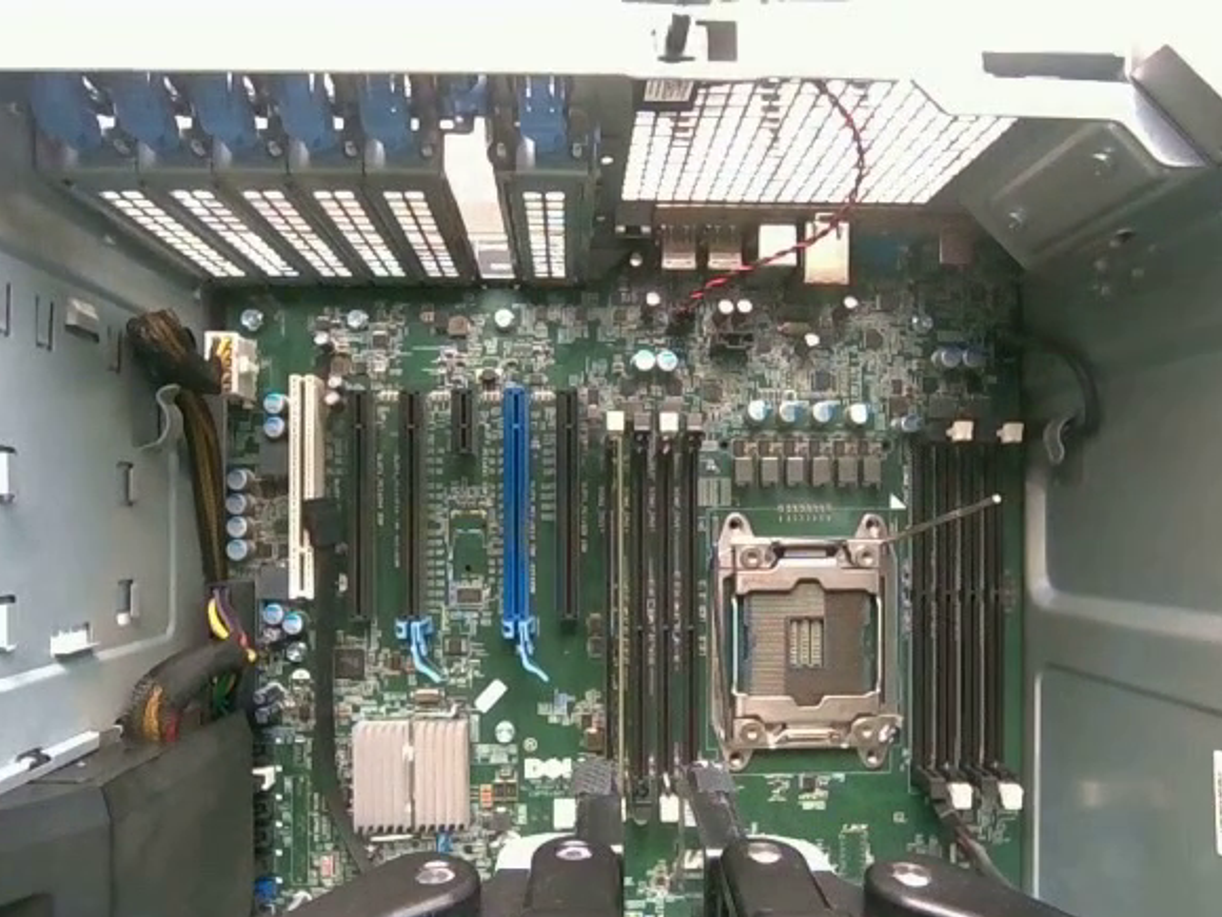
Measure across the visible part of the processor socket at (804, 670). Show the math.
Physical size ≈ 8.3 cm
Endpoints: (803, 539), (806, 748)
Apparent size = sqrt((806 - 803)^2 + (748 - 539)^2) = 209 px
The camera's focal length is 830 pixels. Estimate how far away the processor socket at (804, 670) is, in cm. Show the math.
Distance = focal length * physical size / apparent size = 830 * 8.3 / 209 = 33.0 cm
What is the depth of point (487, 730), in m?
0.332
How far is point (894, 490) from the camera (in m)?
0.339
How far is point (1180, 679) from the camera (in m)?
0.256
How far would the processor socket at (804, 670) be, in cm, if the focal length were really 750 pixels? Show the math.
Distance = focal length * physical size / apparent size = 750 * 8.3 / 209 = 29.8 cm
